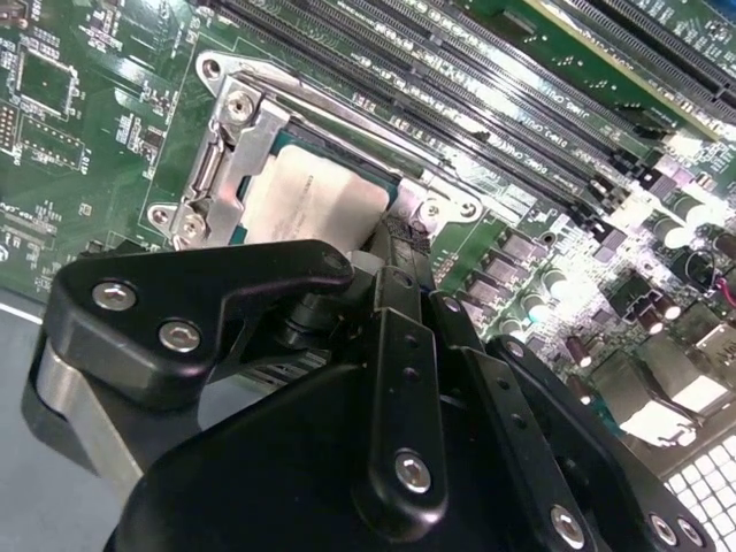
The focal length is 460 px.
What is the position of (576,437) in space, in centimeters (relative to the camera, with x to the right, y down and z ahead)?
(4.5, 3.5, 9.7)

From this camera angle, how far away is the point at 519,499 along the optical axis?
0.222 ft

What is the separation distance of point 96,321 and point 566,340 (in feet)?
0.571

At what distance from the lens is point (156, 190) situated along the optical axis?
0.522ft

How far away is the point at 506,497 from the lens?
7.0 cm

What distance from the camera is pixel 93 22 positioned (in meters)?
0.133

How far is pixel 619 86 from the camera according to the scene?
0.115m

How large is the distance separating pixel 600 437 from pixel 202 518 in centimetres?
8.2

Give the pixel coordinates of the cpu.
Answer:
(308, 197)

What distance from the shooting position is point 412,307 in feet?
0.367

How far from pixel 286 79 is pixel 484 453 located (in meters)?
0.117

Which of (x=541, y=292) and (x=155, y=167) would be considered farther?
(x=541, y=292)

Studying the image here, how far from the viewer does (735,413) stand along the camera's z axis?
162mm

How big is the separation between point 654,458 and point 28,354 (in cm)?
24.7

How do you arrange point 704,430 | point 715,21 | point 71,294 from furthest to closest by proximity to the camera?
1. point 704,430
2. point 715,21
3. point 71,294

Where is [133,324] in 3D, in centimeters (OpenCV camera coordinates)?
(-3.4, 0.8, 6.7)

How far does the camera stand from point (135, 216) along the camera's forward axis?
0.540 feet

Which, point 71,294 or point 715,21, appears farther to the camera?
point 715,21
